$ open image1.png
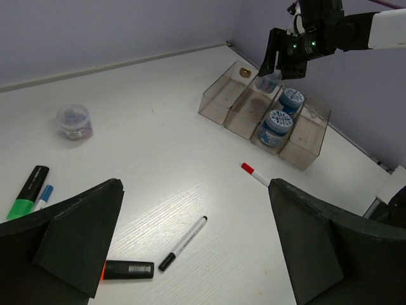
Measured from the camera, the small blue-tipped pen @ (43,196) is 41.1 cm away.
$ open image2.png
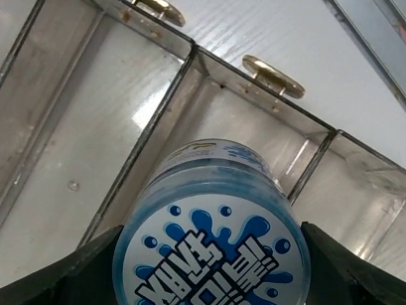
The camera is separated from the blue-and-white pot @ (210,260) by 11.5 cm.
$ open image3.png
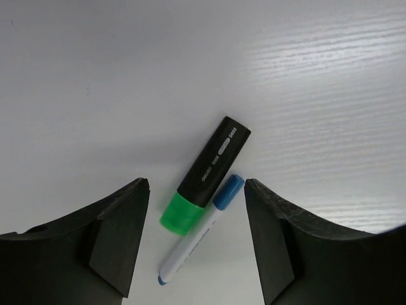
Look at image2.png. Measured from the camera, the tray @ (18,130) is 24.5 cm away.
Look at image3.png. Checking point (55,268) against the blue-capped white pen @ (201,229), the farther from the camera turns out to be the blue-capped white pen @ (201,229).
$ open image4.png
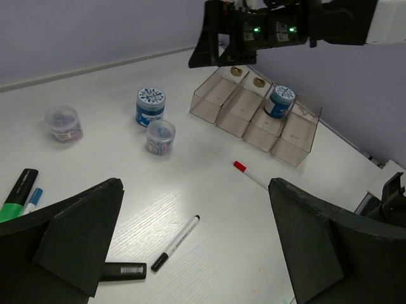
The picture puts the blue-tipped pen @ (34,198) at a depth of 40.7 cm.
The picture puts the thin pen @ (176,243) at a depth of 41.8 cm.
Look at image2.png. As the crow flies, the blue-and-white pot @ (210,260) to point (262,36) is 18.3 cm.
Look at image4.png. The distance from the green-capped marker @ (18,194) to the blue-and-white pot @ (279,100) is 61.7 cm.
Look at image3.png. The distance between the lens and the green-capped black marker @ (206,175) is 19.2 cm.
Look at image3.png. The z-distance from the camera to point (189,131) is 20.3 cm.
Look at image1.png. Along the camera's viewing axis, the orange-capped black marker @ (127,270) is 36.7 cm out.
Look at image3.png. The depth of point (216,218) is 20.6 cm.
